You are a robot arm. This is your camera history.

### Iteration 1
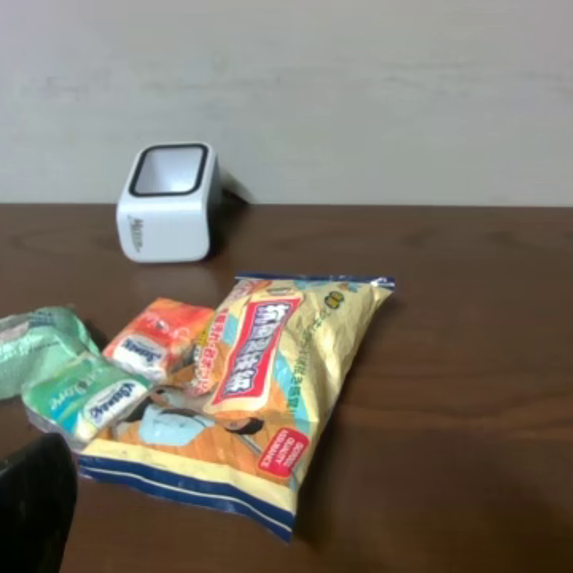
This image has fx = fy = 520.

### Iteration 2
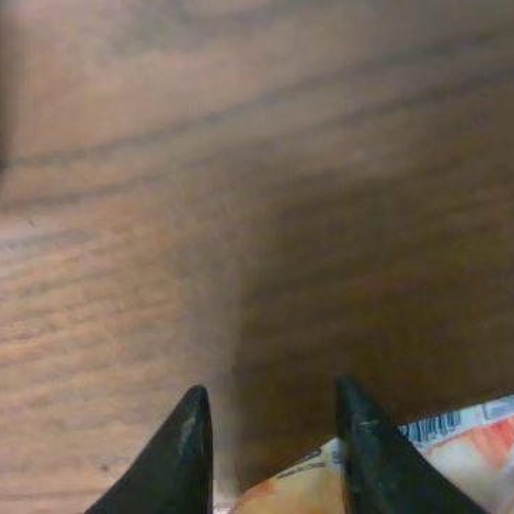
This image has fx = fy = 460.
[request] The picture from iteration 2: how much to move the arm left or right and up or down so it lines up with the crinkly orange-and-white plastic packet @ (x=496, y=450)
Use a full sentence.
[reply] For the TCP to aim directly at the crinkly orange-and-white plastic packet @ (x=496, y=450), the required in-plane correction is 4.7 cm to the right and 0.2 cm down.

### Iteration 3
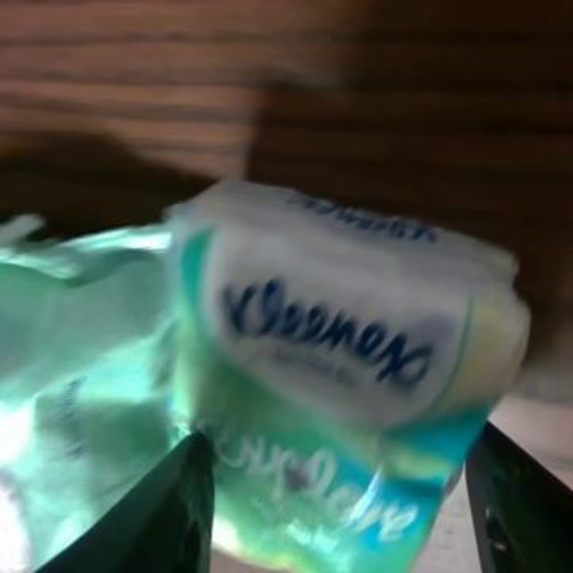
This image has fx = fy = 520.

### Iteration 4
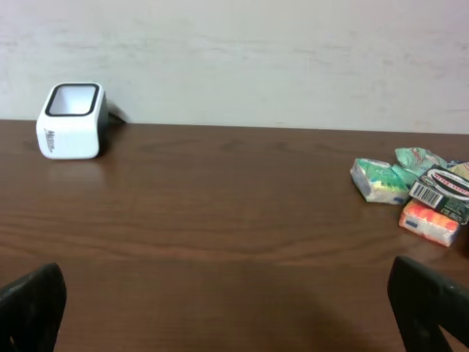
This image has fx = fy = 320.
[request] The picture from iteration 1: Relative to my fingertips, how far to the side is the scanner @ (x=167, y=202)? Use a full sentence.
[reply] To be in line with the scanner @ (x=167, y=202), the fingertips should slide 15.2 cm to the left.
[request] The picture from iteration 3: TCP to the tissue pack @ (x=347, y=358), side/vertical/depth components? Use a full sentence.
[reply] Measured from the fingertips in the gripper frame, the tissue pack @ (x=347, y=358) lies 0.3 cm to the right, 3.0 cm up and 0.8 cm back.
